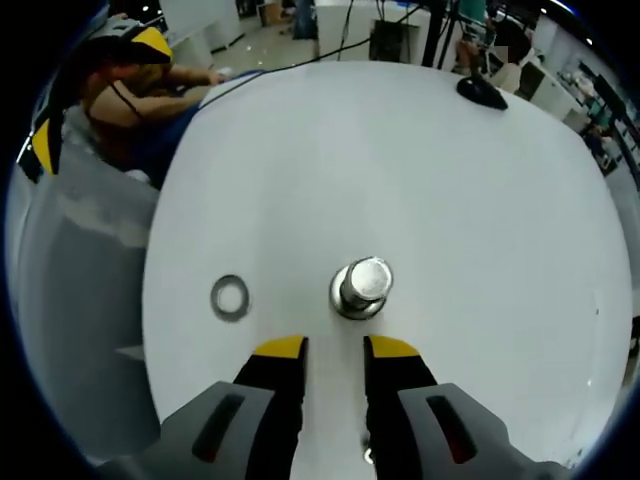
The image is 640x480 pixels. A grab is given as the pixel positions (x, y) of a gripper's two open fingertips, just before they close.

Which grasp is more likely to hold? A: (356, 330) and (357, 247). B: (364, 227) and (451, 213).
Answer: A

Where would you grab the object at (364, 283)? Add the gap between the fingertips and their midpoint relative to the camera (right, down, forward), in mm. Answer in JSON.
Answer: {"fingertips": [[331, 263], [394, 309]], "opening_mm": 40, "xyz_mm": [18, 22, 105]}

